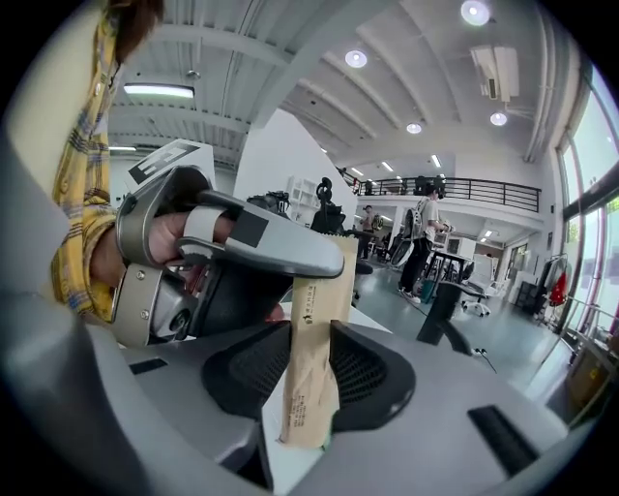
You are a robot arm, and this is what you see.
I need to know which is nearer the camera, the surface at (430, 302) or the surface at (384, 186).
the surface at (430, 302)
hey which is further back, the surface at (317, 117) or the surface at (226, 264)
the surface at (317, 117)
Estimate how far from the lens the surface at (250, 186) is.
about 8.6 ft
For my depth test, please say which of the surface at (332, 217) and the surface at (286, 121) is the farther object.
the surface at (286, 121)
